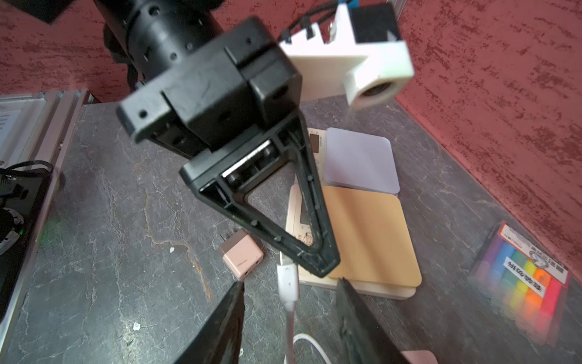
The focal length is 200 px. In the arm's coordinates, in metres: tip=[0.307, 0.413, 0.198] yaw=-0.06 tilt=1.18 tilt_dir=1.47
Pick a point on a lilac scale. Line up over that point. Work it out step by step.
Lilac scale: pixel (358, 161)
Spot straight below the gripper: (285, 301)
Error right in the image ≈ 0.137 m
Error up in the image ≈ 0.233 m
Image right, in the arm's axes = (cos(yaw), sin(yaw)) = (cos(-0.06), sin(-0.06)) = (0.998, -0.060)
Image up, in the arm's axes = (-sin(yaw), cos(yaw)) = (0.060, 0.998)
Move = error right × image right + error up × image up = 0.137 × (0.998, -0.060) + 0.233 × (0.060, 0.998) = (0.151, 0.224) m
Goal = tip + move = (0.307, 0.413) + (0.151, 0.224) = (0.458, 0.637) m
Length of the move = √(0.151² + 0.224²) = 0.270 m
Lined up already (within 0.02 m)? 0.270 ≥ 0.02, so no
